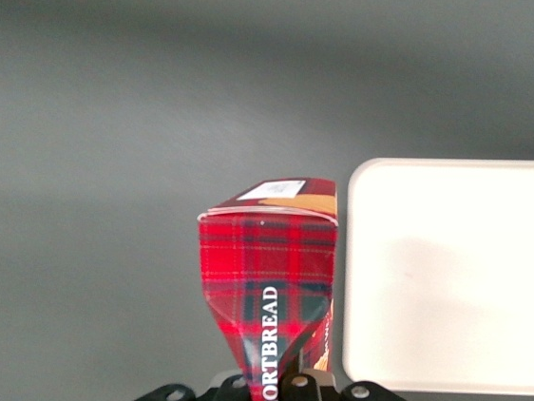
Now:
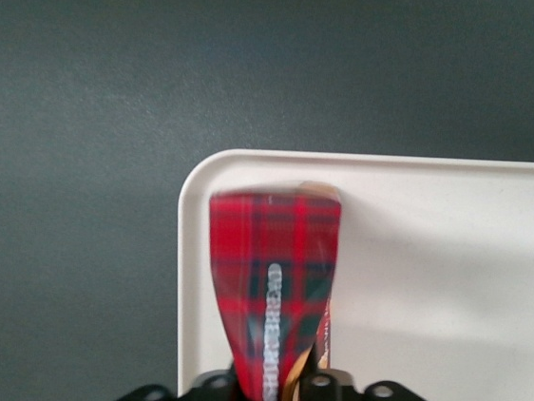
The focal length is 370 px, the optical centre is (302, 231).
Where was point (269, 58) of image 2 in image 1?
[390, 106]
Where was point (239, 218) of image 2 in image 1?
moved
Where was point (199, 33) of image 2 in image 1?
[353, 94]
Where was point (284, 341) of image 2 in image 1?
moved
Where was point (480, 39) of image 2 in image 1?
[503, 94]
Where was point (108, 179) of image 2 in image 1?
[302, 173]
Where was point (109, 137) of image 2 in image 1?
[303, 150]
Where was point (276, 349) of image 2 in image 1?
moved
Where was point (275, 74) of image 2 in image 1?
[393, 115]
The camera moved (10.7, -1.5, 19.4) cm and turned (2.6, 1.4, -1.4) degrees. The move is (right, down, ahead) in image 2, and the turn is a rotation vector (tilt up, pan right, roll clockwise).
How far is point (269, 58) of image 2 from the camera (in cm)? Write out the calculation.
Match in image 1: (390, 106)
Lens distortion: small
Without the rotation = (390, 106) rotated by (-2.6, -1.4, 1.4) degrees = (382, 127)
Parallax in x = 382 - 269 = 113 px
Pixels from centre = 382 - 302 = 80 px
Depth = (focal length · move right - pixels from centre · move ahead) / parallax = (370 · 10.7 - 80 · 19.4) / 113 = (3959 - 1552) / 113 = 2407 / 113 = 21.3 cm
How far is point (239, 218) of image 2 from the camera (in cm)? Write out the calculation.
Match in image 1: it moved, so can't triangulate
Depth by eye ≈ 11.5 cm
